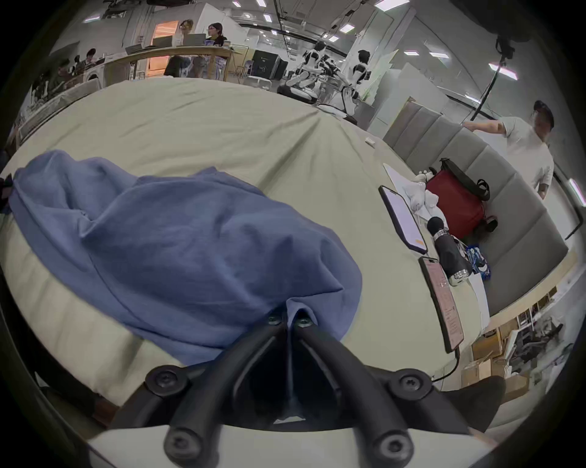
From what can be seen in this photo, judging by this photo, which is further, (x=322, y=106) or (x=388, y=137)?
(x=322, y=106)

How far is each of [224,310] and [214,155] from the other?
7.72 inches

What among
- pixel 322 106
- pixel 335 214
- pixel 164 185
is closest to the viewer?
pixel 164 185

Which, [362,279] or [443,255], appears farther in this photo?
[443,255]

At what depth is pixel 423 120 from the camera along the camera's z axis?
23.38 inches

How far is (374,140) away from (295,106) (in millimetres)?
450

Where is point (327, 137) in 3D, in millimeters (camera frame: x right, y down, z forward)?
(97, -269, 429)

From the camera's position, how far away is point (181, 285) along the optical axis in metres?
0.10

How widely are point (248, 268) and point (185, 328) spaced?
6.2cm

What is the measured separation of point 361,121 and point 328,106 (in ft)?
2.87

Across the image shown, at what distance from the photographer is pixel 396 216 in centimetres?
27.7

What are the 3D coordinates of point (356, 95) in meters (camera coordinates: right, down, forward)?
(1.010, -2.229, 2.091)

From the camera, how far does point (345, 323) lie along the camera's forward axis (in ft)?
0.40

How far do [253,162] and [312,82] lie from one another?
3790 mm

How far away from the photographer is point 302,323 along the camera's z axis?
0.09 m

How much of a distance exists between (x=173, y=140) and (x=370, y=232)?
321 mm

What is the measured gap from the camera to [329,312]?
11.5cm

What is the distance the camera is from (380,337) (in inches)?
5.29

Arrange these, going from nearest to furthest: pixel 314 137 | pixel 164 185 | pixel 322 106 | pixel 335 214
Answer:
1. pixel 164 185
2. pixel 335 214
3. pixel 314 137
4. pixel 322 106

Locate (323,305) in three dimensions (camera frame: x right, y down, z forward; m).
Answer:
(0.022, 0.050, 0.115)

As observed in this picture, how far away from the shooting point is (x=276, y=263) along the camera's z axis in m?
0.12

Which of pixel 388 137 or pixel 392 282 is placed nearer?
pixel 392 282

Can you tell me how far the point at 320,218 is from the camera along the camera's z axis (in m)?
0.20
